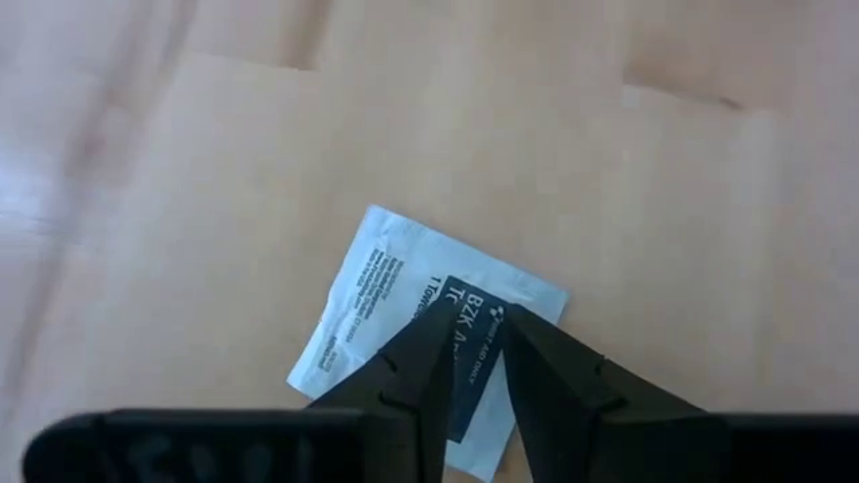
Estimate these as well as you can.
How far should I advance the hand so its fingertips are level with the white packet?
0.5 inches
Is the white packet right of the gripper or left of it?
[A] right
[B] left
[B]
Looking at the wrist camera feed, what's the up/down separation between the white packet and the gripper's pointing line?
0.4 inches up
